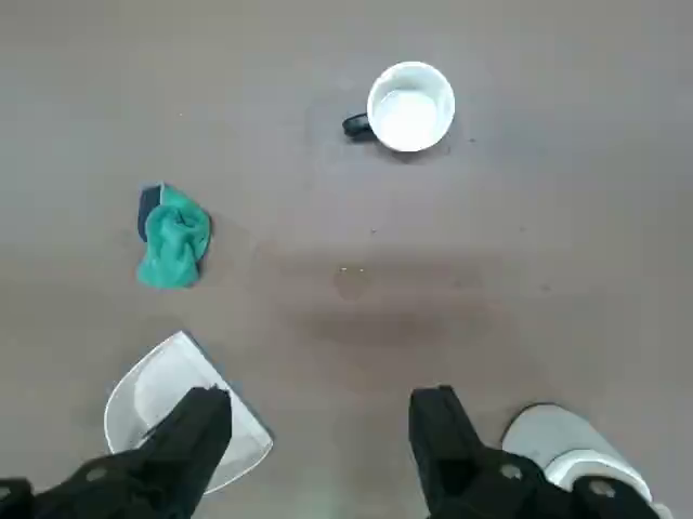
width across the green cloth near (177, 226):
8 cm
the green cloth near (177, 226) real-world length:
13 cm
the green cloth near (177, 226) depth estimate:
54 cm
